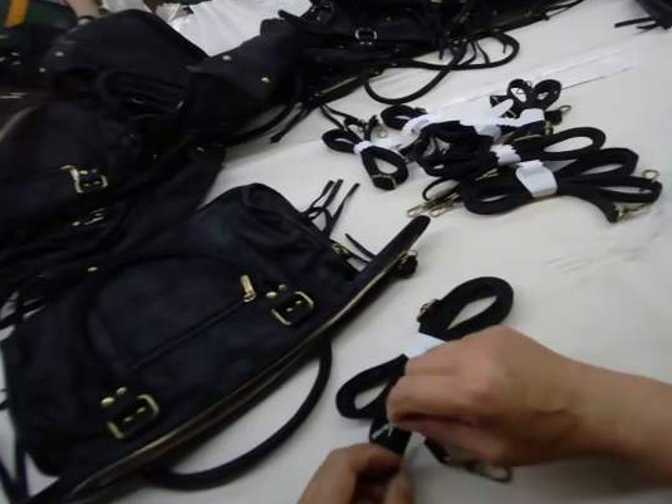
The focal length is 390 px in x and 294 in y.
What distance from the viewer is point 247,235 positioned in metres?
0.423

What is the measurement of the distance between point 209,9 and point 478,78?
1056 millimetres

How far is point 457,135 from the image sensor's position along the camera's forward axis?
1.396ft

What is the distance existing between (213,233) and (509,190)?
0.317 metres

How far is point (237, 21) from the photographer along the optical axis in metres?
1.021

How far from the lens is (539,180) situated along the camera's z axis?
35.5cm

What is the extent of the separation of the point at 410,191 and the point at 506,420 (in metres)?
0.313

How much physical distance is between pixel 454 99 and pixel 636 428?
19.66 inches

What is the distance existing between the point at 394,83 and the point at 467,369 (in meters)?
0.571

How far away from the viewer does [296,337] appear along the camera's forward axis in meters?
0.372

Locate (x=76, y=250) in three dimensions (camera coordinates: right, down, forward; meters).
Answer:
(-0.291, -0.008, 0.498)

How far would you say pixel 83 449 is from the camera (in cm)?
37.3

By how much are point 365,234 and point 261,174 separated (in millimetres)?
209

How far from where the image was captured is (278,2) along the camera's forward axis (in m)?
1.086

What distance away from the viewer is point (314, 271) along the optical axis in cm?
38.8

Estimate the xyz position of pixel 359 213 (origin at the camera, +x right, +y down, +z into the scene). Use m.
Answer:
(0.028, -0.061, 0.453)

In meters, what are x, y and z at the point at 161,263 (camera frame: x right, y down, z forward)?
(-0.181, 0.010, 0.454)

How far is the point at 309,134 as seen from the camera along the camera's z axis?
588 millimetres
